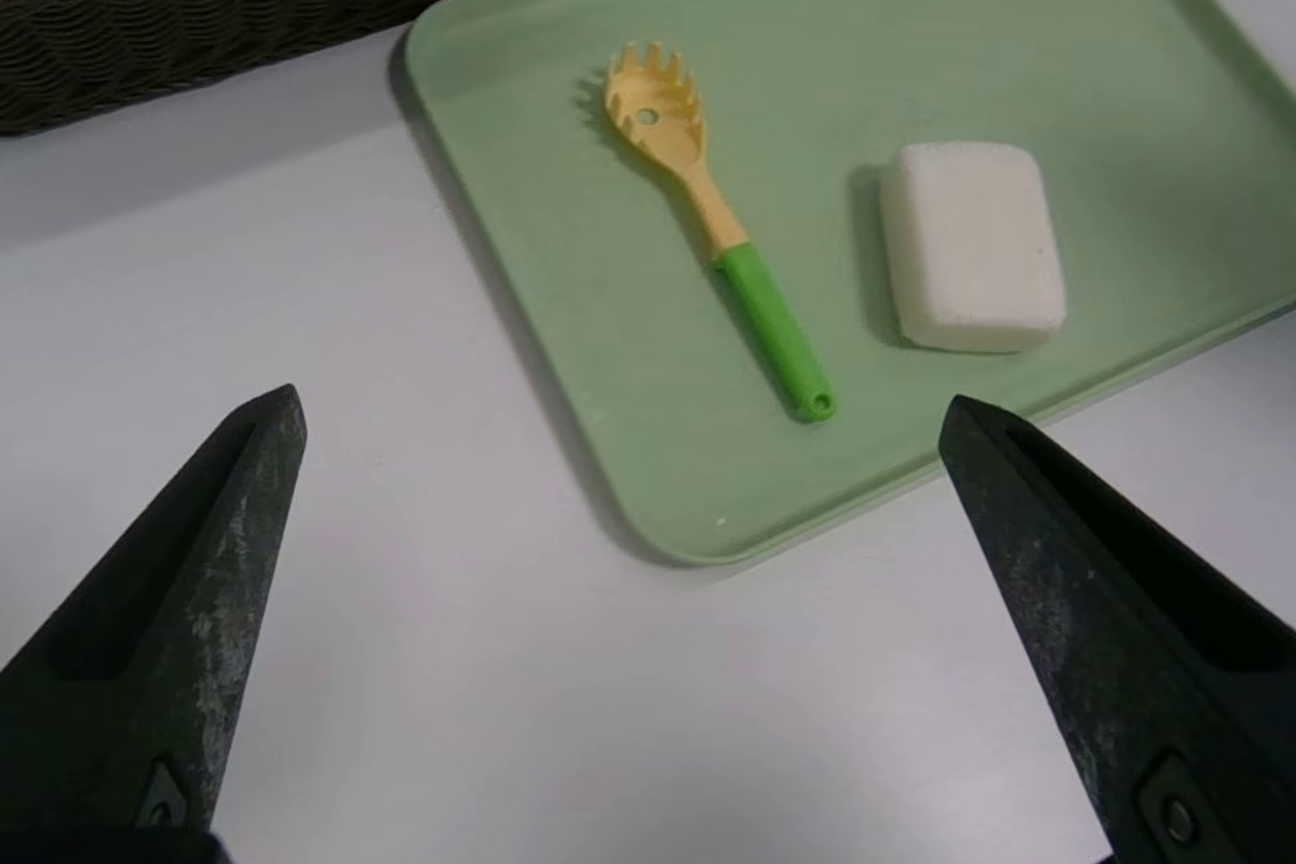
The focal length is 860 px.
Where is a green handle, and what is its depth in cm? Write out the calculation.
Pixel: (742, 263)
Edges: (732, 248), (823, 419)
Span in the image = √((823 − 732)² + (419 − 248)²) = 194 px
Actual span ≈ 7.5 cm
Depth = focal length × actual span ÷ span in the image = 860 × 7.5 ÷ 194 = 33.2 cm
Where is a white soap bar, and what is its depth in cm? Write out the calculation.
Pixel: (972, 250)
Edges: (960, 143), (985, 351)
Span in the image = √((985 − 960)² + (351 − 143)²) = 209 px
Actual span ≈ 8.6 cm
Depth = focal length × actual span ÷ span in the image = 860 × 8.6 ÷ 209 = 35.4 cm
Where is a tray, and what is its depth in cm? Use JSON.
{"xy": [1072, 56], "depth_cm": 40.3}
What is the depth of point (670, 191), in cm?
35.8
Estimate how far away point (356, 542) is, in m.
0.302
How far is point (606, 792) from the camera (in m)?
0.284
